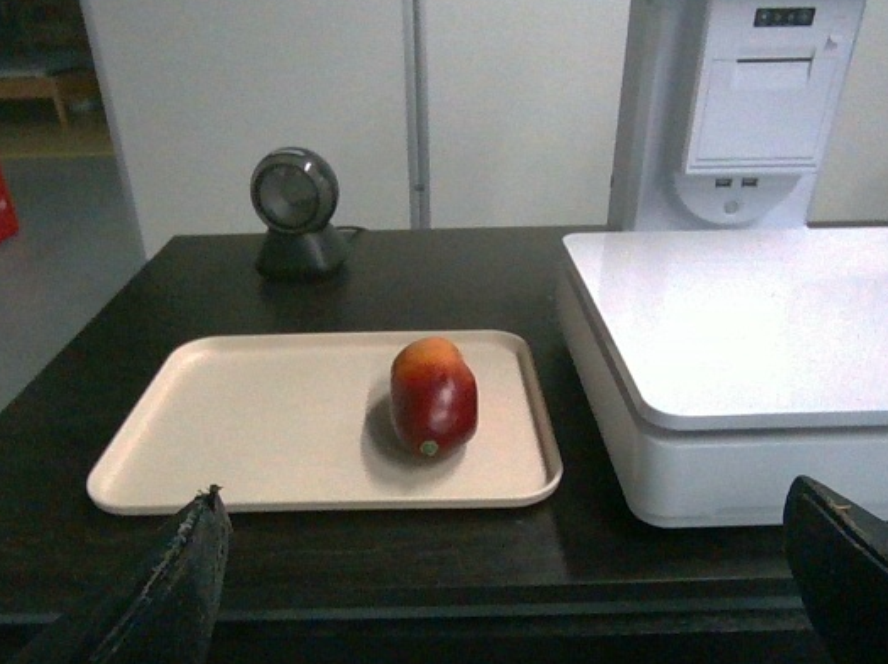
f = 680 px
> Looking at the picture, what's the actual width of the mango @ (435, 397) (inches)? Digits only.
2.3
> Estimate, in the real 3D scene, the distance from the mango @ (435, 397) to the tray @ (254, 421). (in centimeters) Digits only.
15.0
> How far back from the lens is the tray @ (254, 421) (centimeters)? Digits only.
49.8
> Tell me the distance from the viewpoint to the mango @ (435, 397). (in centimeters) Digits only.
43.1
